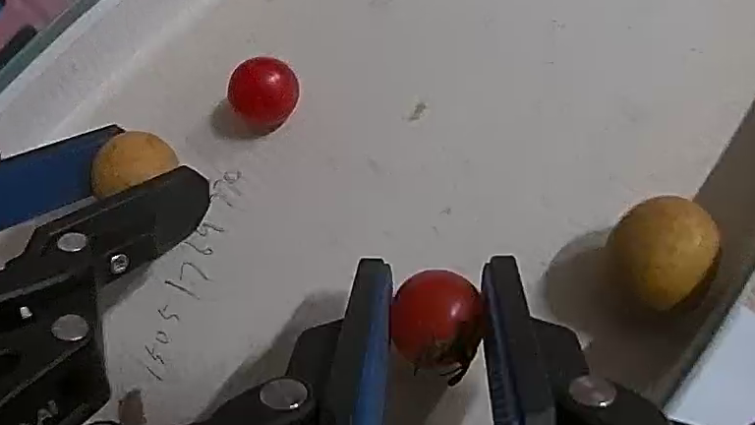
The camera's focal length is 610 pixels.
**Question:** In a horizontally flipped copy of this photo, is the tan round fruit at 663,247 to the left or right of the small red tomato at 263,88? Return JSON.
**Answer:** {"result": "left"}

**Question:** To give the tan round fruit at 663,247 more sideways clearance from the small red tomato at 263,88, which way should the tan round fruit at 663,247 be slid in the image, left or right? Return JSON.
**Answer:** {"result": "right"}

